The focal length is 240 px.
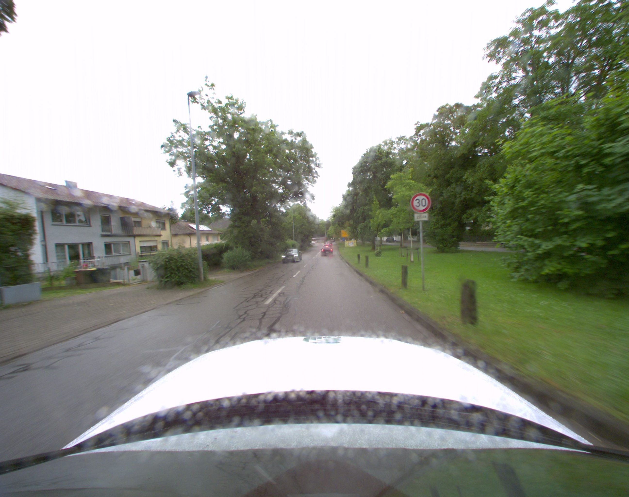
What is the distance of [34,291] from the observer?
7.73 m

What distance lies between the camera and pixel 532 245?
268 inches

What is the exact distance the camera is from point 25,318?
230 inches

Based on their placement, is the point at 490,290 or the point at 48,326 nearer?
the point at 48,326

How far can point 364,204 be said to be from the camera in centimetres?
4346

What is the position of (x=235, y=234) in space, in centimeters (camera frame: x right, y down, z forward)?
(-667, -97, 1892)

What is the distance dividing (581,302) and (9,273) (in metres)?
15.5

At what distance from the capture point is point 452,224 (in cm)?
2427

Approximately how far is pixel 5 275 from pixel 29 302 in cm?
99

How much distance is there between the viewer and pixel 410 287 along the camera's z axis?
7139mm

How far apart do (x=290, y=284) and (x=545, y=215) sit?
28.0 feet

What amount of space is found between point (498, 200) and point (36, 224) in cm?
1749

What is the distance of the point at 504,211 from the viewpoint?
8057 mm

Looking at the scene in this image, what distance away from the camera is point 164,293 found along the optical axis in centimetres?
936

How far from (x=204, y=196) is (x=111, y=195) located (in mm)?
24432

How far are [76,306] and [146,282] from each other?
18.9ft

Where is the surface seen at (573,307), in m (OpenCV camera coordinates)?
(5.25, 1.23, 4.85)

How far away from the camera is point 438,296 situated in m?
6.25

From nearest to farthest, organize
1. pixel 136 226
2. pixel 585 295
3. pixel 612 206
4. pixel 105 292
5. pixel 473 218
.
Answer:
pixel 612 206
pixel 585 295
pixel 105 292
pixel 473 218
pixel 136 226

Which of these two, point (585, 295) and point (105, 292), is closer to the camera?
point (585, 295)

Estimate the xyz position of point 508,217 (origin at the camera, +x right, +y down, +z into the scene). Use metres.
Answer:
(7.06, -1.08, 8.75)

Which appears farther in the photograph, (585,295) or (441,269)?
(441,269)

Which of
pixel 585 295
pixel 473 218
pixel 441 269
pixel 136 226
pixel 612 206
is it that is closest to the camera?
pixel 612 206
